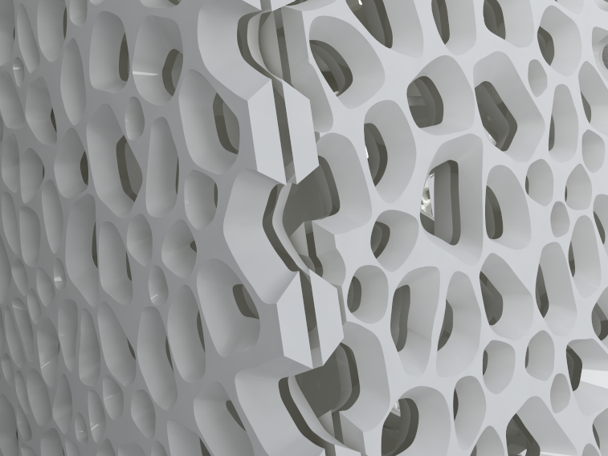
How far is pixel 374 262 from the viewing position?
3.85 feet

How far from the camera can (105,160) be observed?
1498 millimetres

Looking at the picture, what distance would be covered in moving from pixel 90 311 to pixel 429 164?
819mm

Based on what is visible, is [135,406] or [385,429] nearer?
[135,406]

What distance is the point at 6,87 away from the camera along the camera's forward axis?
1.89 meters

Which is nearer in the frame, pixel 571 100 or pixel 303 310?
pixel 303 310

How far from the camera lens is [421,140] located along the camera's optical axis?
50.0 inches

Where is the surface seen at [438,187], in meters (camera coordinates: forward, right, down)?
(1.45, 0.27, -0.08)

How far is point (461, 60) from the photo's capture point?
136 centimetres

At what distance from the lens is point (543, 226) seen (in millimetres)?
1491

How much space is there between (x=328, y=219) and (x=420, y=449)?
44 centimetres

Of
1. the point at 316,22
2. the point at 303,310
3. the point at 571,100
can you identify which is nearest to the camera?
the point at 303,310

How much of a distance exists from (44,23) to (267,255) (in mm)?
911

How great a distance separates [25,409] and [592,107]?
173 centimetres

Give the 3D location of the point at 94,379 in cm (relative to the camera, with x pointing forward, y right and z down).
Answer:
(165, -49, 35)

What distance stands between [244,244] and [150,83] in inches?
15.5

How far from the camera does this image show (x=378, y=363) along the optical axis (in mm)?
1178

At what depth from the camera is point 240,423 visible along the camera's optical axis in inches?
52.7

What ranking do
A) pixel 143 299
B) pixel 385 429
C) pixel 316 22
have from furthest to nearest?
pixel 385 429, pixel 143 299, pixel 316 22

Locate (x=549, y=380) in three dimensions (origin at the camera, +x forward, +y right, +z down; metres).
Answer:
(1.46, 0.50, 0.31)

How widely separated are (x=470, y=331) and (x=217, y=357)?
48 cm

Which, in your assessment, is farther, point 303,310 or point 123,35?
point 123,35

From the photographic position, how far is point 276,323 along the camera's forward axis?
1050 mm
